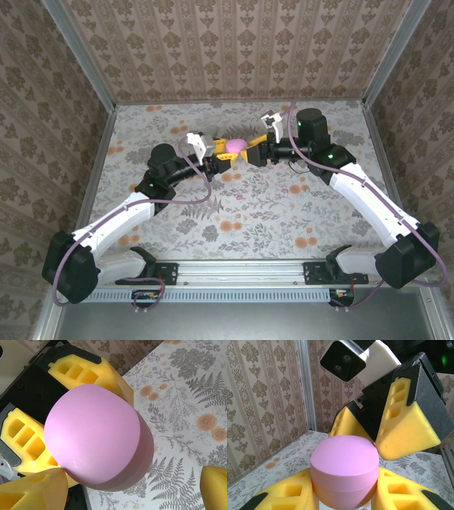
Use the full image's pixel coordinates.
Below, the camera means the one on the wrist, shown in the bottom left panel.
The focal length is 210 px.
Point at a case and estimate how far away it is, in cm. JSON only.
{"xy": [92, 434], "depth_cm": 9.1}
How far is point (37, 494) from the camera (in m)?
0.07
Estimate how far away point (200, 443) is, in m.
0.42
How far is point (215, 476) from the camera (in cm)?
7.9
